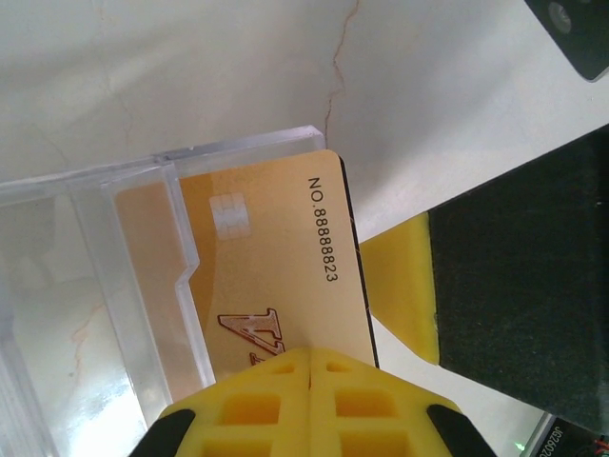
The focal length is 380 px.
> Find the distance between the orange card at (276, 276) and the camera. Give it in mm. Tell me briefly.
The orange card at (276, 276) sits about 86 mm away.
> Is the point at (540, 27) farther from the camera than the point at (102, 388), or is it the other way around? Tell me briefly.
That would be the point at (540, 27).
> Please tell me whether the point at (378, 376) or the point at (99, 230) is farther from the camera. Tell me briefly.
the point at (99, 230)
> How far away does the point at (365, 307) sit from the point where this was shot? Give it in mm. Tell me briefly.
About 88 mm.
